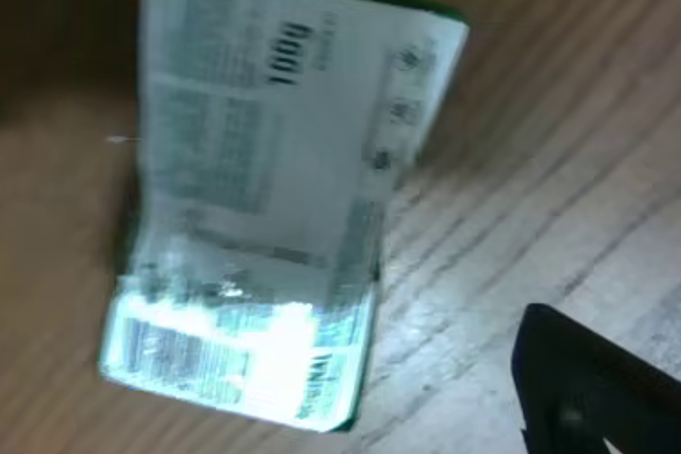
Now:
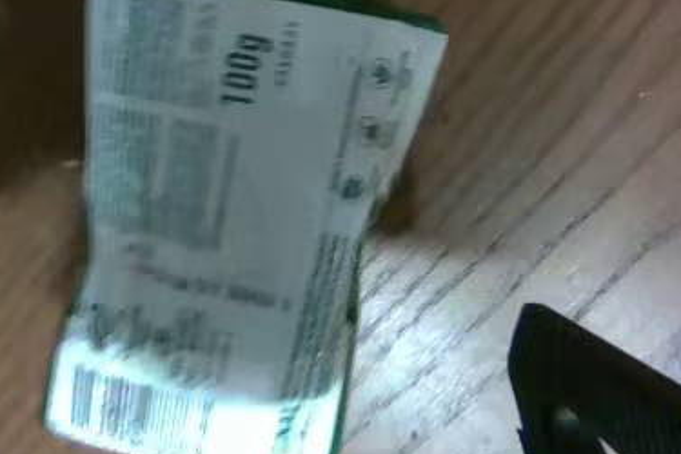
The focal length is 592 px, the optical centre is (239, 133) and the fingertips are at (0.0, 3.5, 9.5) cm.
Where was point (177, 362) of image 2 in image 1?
[222, 314]
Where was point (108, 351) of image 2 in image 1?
[159, 304]
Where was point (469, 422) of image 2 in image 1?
[477, 376]
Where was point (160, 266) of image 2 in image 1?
[210, 228]
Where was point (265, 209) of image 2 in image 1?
[304, 178]
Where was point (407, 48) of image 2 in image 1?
[433, 36]
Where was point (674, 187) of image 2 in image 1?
[668, 163]
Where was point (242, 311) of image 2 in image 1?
[282, 268]
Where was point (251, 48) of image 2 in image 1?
[294, 35]
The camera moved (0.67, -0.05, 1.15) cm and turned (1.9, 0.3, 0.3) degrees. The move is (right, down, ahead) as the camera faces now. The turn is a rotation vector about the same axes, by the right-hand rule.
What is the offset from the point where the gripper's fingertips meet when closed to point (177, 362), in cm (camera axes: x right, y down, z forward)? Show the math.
Same point in image 1: (222, 314)
Lens distortion: small
Without the rotation = (222, 314) rotated by (-1.9, -0.3, -0.3) degrees = (220, 336)
Disparity in x = 220 - 177 = 43 px
Pixels from centre = 220 - 239 = -19 px
Depth = (focal length * move right - pixels from centre * move ahead) / disparity = (592 * 0.67 - (-19) * 1.15) / 43 = (396.64 - (-21.85)) / 43 = 418.49 / 43 = 9.7 cm
Right of the camera = (x - centre x) * depth / focal length = (177 - 239) * 9.7 / 592 = -1.0 cm
Down from the camera = (y - centre y) * depth / focal length = (362 - 133) * 9.7 / 592 = 3.8 cm
Offset = (right, down, depth) - fingertips = (-1.0, 3.8, 9.7) - (0.0, 3.5, 9.5) = (-1.0, 0.3, 0.2) cm
Between the fingers? yes
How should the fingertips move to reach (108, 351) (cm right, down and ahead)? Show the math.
Same point in image 1: (159, 304)
Lens distortion: small
Without the rotation = (159, 304) rotated by (-1.9, -0.3, -0.3) degrees = (156, 326)
Disparity in x = 156 - 108 = 48 px
Pixels from centre = 156 - 239 = -83 px
Depth = (focal length * move right - pixels from centre * move ahead) / disparity = (592 * 0.67 - (-83) * 1.15) / 48 = (396.64 - (-95.45)) / 48 = 492.09 / 48 = 10.3 cm
Right of the camera = (x - centre x) * depth / focal length = (108 - 239) * 10.3 / 592 = -2.3 cm
Down from the camera = (y - centre y) * depth / focal length = (351 - 133) * 10.3 / 592 = 3.8 cm
Offset = (right, down, depth) - fingertips = (-2.3, 3.8, 10.3) - (0.0, 3.5, 9.5) = (-2.3, 0.3, 0.8) cm
Between the fingers? maybe
